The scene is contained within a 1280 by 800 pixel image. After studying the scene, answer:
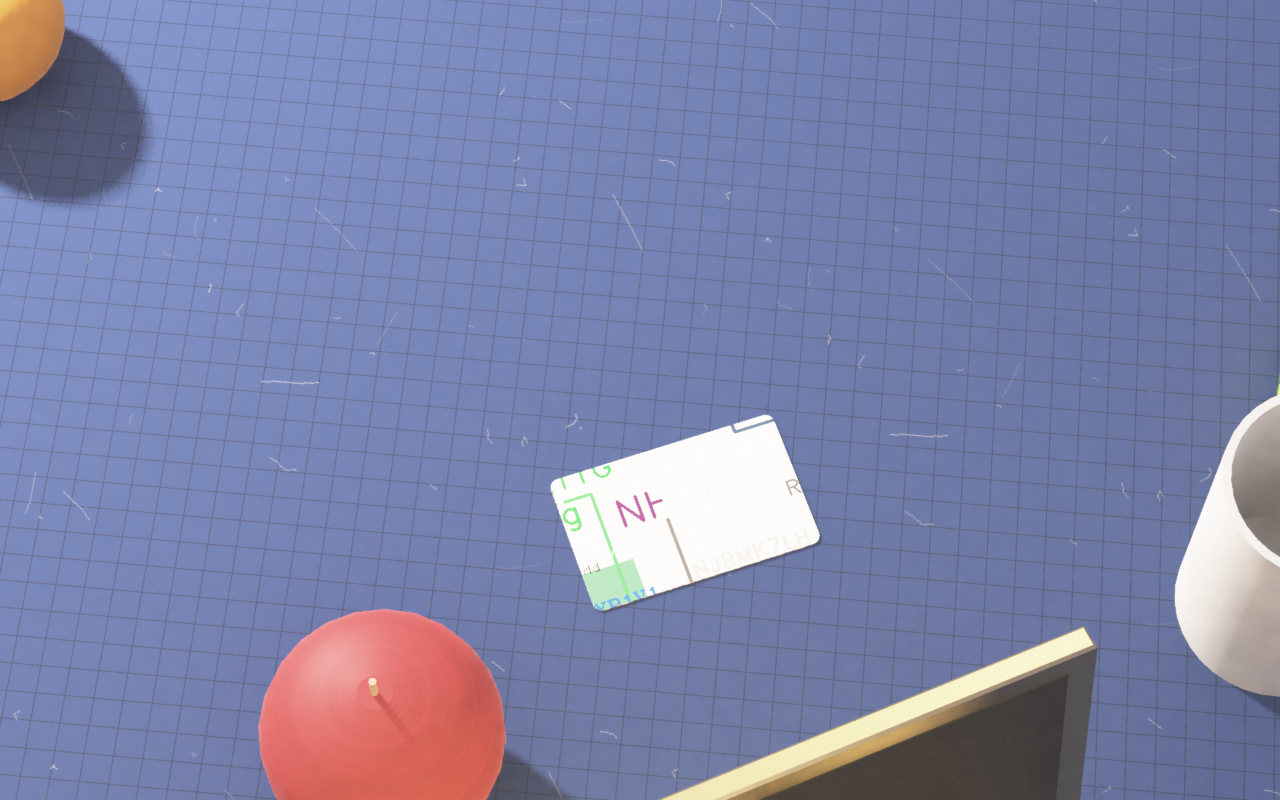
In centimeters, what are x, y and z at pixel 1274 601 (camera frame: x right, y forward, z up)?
(21.1, 108.2, -6.7)

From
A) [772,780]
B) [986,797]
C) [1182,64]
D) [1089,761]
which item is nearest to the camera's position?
[772,780]

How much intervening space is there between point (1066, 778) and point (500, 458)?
0.934ft

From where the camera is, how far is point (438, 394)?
1202mm

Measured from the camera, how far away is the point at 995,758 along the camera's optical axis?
0.959 m

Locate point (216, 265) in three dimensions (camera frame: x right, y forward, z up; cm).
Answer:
(-15.9, 122.6, 5.1)

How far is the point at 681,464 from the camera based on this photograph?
1189mm

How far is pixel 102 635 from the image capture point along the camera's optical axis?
1.160 meters

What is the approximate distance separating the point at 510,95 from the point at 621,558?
0.654 feet

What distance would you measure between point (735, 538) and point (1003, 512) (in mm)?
98

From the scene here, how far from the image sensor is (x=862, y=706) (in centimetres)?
114.9

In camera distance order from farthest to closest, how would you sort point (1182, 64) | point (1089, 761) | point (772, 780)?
point (1182, 64) > point (1089, 761) > point (772, 780)

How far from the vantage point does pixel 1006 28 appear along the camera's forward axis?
1272 mm

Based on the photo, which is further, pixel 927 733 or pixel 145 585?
pixel 145 585

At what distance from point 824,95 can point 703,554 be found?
0.199 m

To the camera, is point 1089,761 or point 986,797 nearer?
point 986,797

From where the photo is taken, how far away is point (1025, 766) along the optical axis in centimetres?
97.2

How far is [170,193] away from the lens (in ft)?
4.065

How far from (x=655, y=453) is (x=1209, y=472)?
20.2cm

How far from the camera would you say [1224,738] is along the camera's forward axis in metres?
1.144

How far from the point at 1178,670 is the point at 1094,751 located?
4.4 cm

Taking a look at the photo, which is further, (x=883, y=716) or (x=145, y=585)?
(x=145, y=585)

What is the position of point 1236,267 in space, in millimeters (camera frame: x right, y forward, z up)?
(224, 1226, 50)
